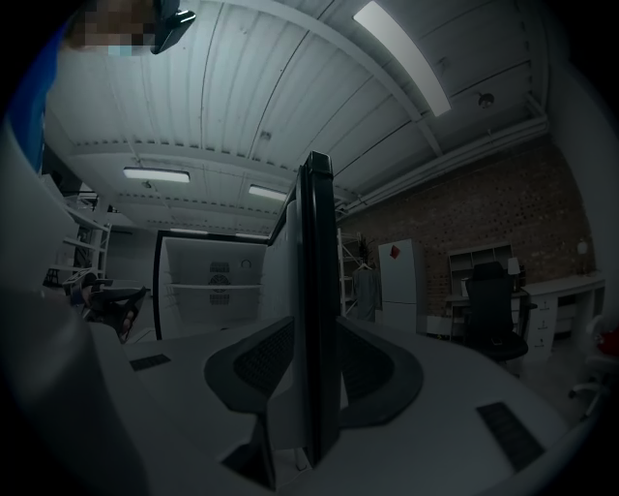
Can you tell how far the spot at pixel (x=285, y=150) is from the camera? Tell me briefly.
It's about 6.4 ft away.
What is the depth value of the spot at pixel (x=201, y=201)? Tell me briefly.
Roughly 10.1 ft from the viewpoint.
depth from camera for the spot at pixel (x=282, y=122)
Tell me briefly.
Around 4.8 ft.
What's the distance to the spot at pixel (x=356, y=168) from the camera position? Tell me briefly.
The depth is 7.7 ft.
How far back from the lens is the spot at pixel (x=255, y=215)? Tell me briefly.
About 13.0 ft.
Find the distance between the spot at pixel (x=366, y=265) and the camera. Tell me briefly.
Estimated at 8.7 ft.
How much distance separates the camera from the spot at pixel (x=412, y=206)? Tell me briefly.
It's 7.5 ft away.
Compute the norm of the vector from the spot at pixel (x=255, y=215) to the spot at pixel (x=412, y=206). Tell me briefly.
I get 12.5 ft.
